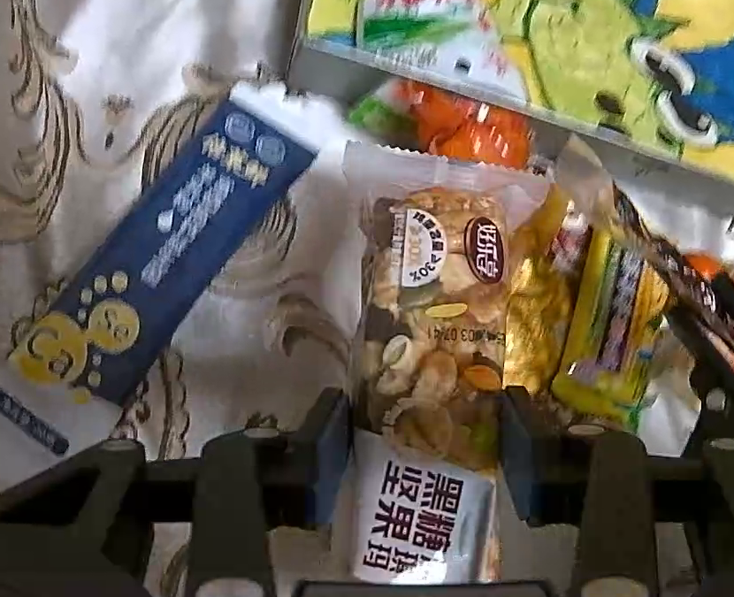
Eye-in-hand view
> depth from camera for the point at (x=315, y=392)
23cm
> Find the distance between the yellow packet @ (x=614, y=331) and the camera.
29cm
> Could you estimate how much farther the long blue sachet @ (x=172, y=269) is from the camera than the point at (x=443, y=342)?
6cm
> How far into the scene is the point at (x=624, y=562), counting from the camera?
7cm
